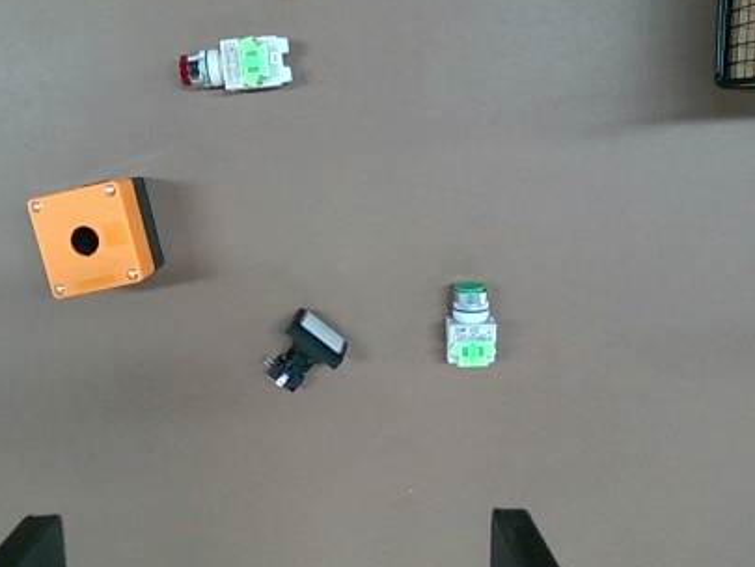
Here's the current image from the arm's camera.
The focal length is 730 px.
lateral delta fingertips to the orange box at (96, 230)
Left 6.3 inches.
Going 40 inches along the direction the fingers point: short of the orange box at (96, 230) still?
No.
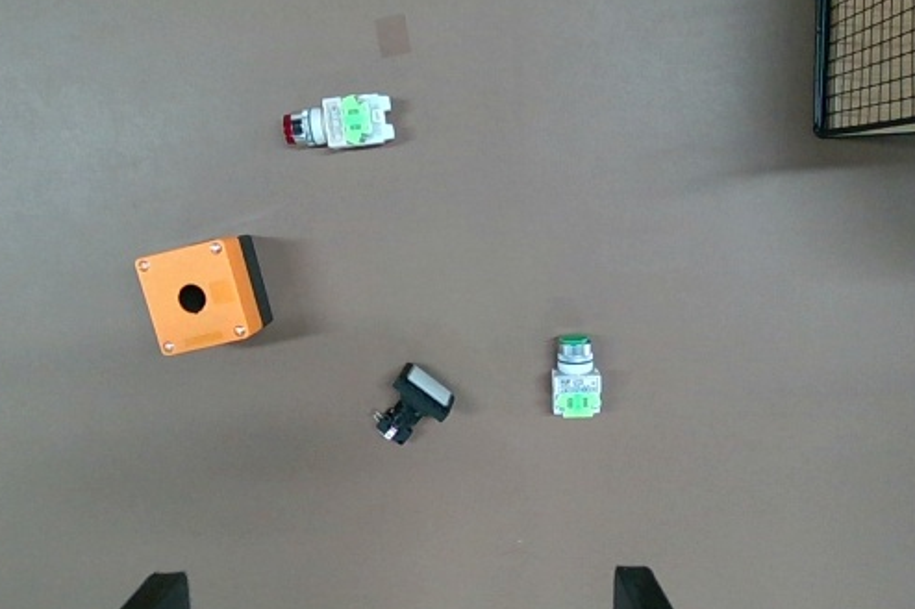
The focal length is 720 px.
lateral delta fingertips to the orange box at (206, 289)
Left 6.8 inches.
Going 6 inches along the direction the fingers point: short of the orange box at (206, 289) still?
Yes.
